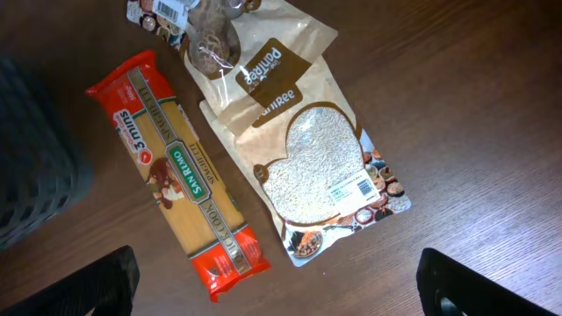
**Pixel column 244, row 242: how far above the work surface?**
2.0cm.

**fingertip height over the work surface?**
26.1cm.

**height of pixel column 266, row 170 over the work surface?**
2.2cm.

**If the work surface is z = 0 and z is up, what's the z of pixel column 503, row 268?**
0.0cm.

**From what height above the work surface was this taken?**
35.4cm.

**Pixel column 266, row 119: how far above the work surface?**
1.6cm.

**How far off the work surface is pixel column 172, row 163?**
3.2cm.

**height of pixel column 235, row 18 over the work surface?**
2.9cm.

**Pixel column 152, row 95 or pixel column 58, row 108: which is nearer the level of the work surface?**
Pixel column 58, row 108.

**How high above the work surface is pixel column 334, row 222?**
1.9cm.

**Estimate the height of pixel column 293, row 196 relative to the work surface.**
2.3cm.

